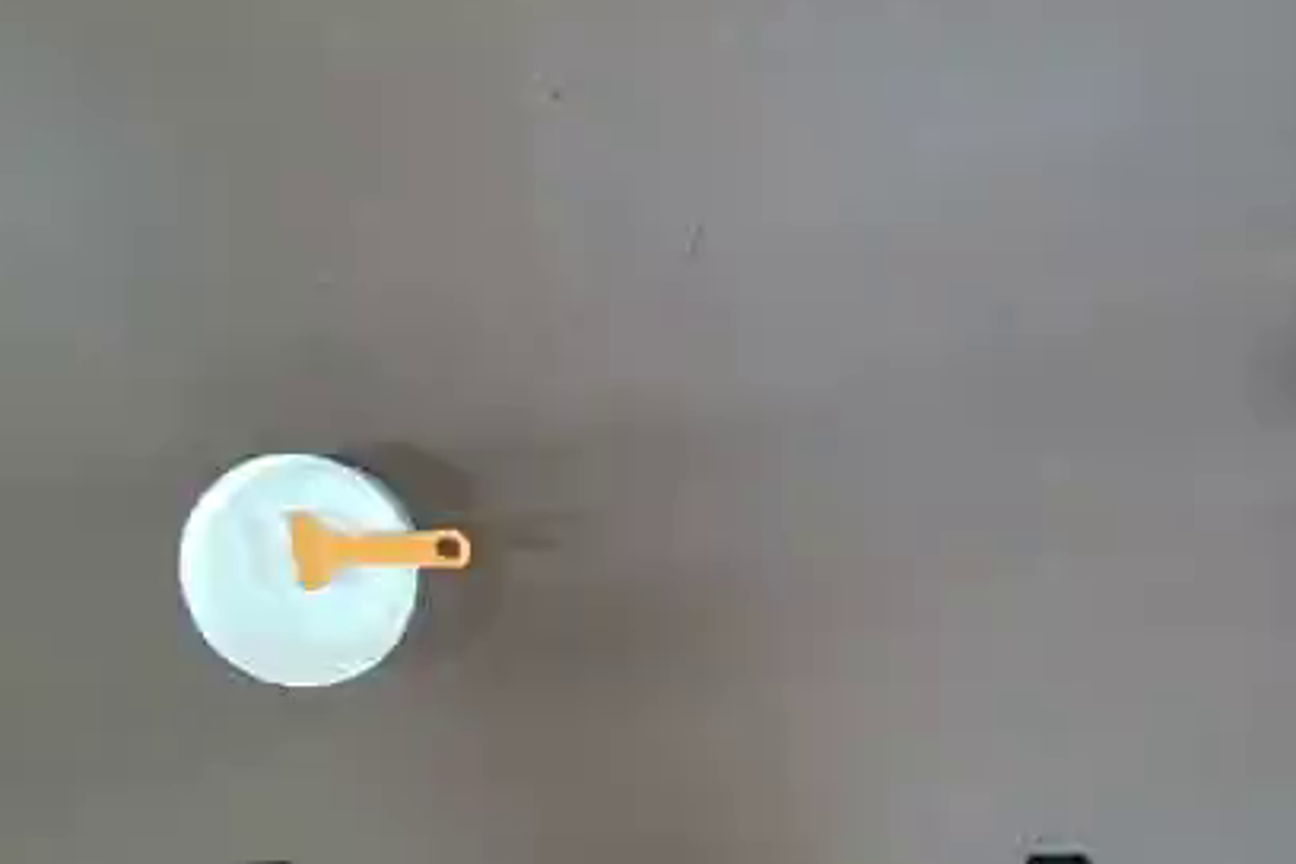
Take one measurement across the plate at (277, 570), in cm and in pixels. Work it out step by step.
Real size ≈ 11.6 cm
Edges: (179, 571), (414, 571)
Size in the image = 414 - 179 = 235 px
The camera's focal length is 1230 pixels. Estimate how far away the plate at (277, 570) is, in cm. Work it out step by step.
Depth = focal length * real size / size in the image = 1230 * 11.6 / 235 = 60.7 cm
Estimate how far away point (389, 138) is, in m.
0.622
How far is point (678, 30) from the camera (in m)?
0.610
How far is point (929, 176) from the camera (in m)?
0.619
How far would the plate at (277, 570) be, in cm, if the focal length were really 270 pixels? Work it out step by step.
Depth = focal length * real size / size in the image = 270 * 11.6 / 235 = 13.3 cm
